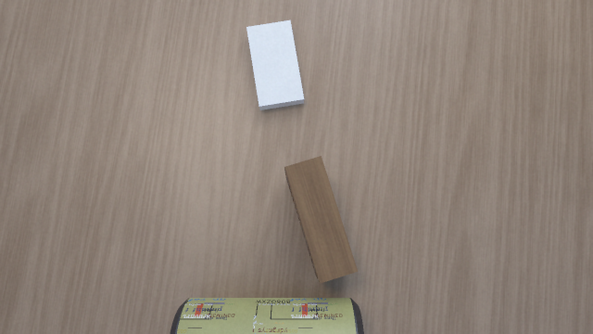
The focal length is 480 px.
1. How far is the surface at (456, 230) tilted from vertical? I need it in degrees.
About 90 deg.
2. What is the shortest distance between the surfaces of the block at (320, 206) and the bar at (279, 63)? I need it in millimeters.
About 50 mm.
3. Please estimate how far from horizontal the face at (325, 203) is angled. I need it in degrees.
About 0 deg.
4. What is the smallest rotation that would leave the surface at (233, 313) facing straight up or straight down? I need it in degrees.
About 58 deg.
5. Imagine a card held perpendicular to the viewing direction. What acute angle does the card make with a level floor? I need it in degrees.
About 8 deg.
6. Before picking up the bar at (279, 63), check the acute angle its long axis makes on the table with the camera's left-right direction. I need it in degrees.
About 81 deg.
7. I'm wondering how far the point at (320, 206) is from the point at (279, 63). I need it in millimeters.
About 119 mm.
